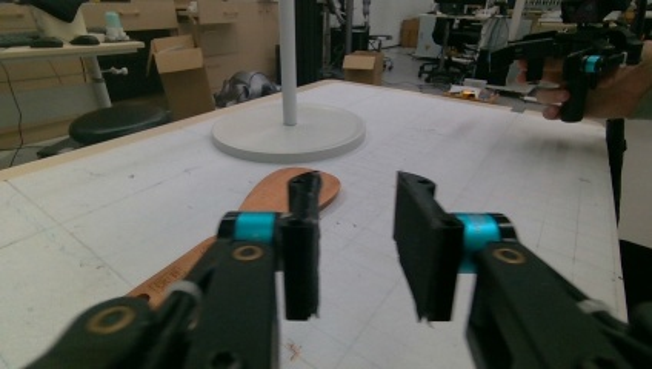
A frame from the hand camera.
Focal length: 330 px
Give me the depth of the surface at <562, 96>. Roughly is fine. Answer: roughly 39 cm
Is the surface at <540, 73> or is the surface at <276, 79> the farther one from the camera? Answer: the surface at <276, 79>
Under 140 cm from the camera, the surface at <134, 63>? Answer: no
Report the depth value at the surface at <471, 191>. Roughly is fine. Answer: roughly 33 cm
